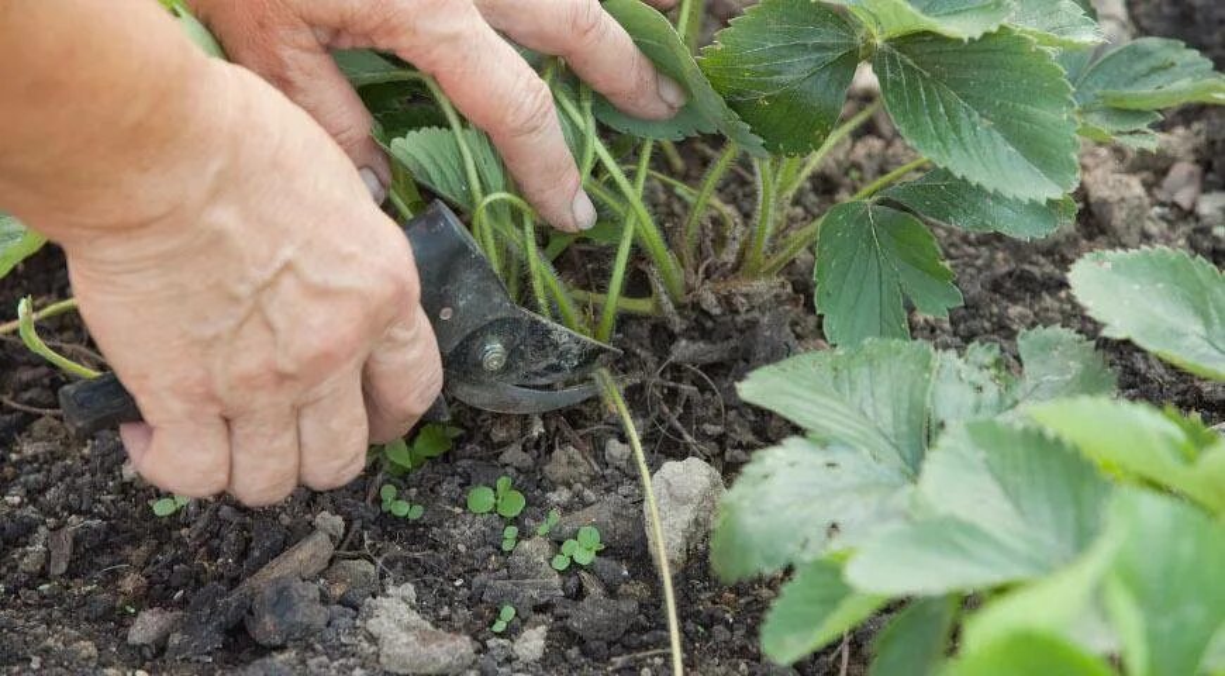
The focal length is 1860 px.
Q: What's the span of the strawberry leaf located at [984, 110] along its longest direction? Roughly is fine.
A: approximately 72 millimeters
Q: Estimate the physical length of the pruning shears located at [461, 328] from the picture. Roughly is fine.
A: approximately 182 millimeters
